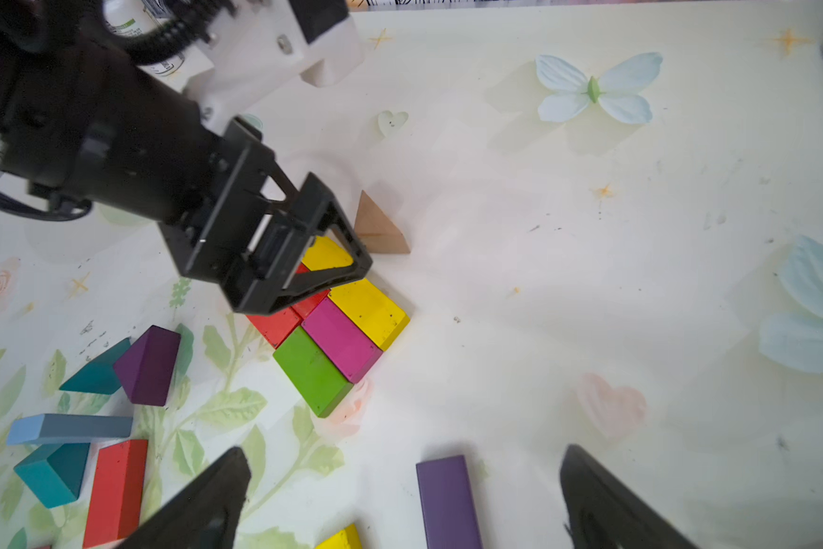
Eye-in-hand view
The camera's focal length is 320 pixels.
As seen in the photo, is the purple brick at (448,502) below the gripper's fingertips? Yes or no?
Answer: yes
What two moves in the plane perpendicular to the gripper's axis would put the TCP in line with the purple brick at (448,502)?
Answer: right: 2.5 centimetres and down: 10.1 centimetres
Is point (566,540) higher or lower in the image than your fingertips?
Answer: lower
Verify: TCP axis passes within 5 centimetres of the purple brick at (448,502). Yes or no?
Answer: no
